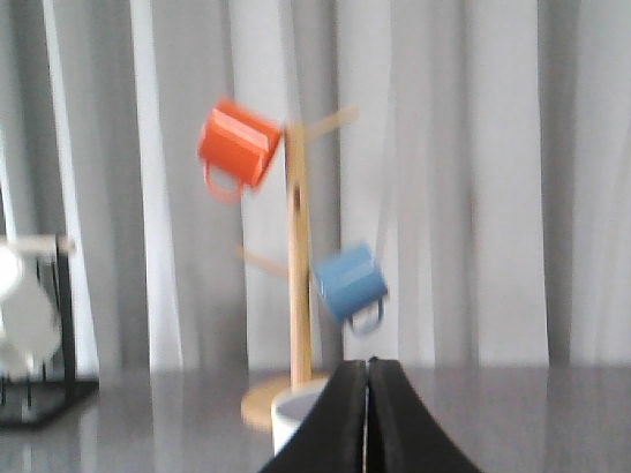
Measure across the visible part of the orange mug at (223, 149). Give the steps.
Actual span ~ 7.5 cm
Edges: (201, 138), (265, 170)
Span in pixels = sqrt((265 - 201)**2 + (170 - 138)**2) = 72 px
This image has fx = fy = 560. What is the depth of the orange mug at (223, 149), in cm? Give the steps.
Distance from the camera = focal length * actual span / span in pixels = 560 * 7.5 / 72 = 58.3 cm
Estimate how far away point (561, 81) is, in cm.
73.5
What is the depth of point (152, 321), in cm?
78.7
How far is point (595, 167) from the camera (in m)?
0.729
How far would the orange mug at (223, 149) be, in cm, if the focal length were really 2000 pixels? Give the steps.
Distance from the camera = focal length * actual span / span in pixels = 2000 * 7.5 / 72 = 208.3 cm
